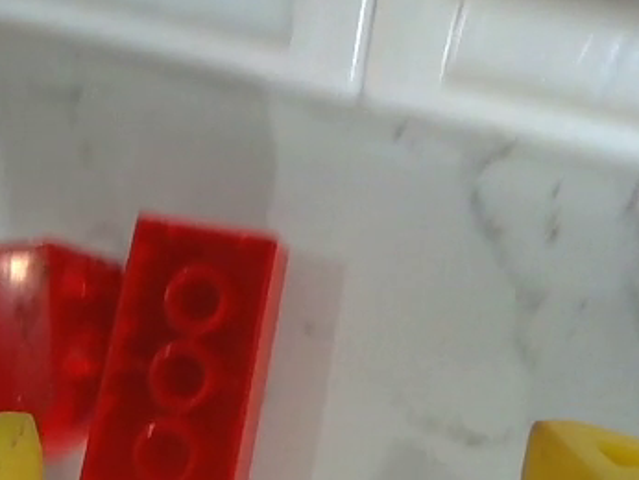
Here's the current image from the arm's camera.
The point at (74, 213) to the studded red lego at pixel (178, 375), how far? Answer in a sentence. Measured point to point, the point at (74, 213) and the studded red lego at pixel (178, 375) are 0.056 metres apart.
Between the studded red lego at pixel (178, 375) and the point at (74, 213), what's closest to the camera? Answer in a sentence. The studded red lego at pixel (178, 375) and the point at (74, 213) differ in depth, and the closer of them is the studded red lego at pixel (178, 375).
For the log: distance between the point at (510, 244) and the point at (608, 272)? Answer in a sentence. From the point at (510, 244) to the point at (608, 272) it is 0.022 metres.
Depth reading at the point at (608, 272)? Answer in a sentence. The point at (608, 272) is at a depth of 0.168 metres.
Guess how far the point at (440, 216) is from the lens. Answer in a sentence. The camera is separated from the point at (440, 216) by 0.173 metres.
